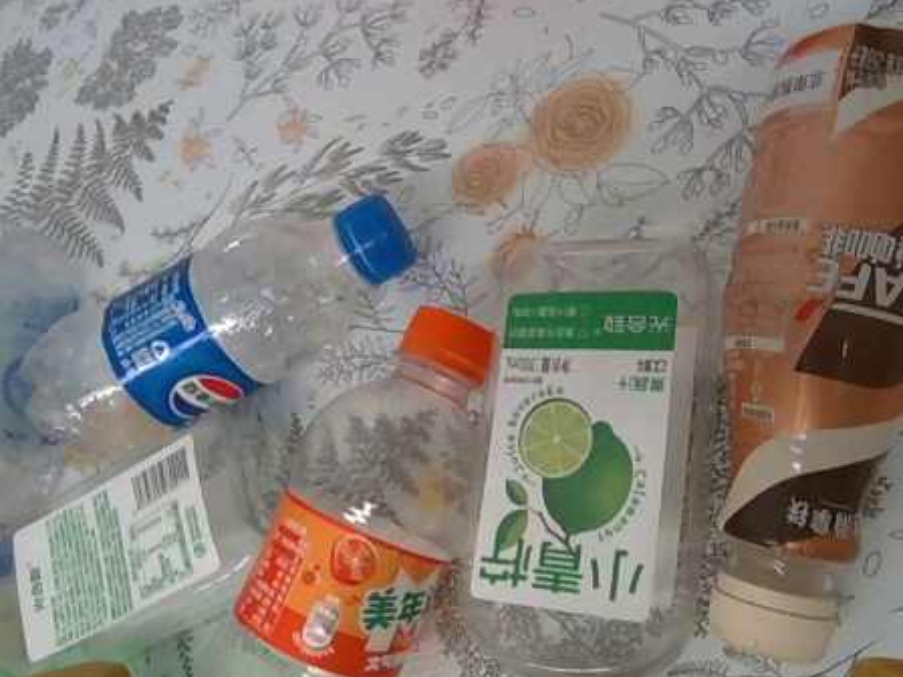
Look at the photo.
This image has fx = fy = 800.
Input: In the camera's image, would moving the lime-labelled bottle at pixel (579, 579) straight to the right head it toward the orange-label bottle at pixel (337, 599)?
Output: No
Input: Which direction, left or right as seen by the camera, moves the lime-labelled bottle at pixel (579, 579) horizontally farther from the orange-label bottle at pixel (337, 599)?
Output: Right
